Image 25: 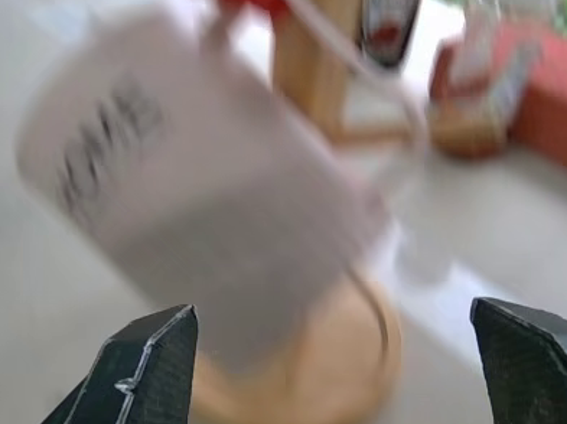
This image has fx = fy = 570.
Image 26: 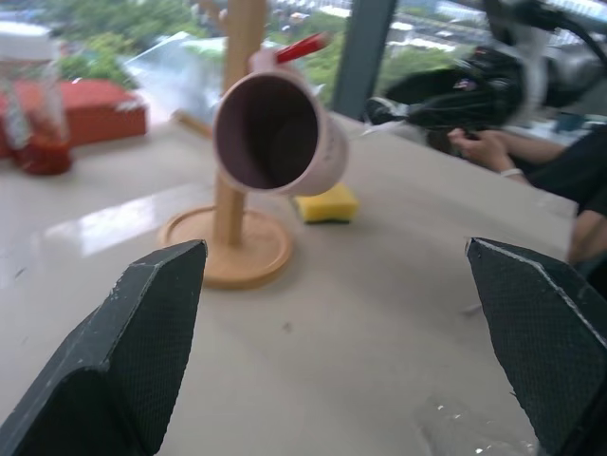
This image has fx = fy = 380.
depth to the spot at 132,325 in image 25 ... 0.088 m
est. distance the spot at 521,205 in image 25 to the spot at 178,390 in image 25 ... 0.337 m
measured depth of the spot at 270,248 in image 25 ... 0.175 m
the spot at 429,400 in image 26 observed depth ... 0.250 m
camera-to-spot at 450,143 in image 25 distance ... 0.414 m
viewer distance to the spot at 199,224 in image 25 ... 0.172 m
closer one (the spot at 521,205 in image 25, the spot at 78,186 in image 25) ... the spot at 78,186 in image 25
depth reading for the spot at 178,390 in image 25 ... 0.087 m
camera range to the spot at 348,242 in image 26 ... 0.402 m
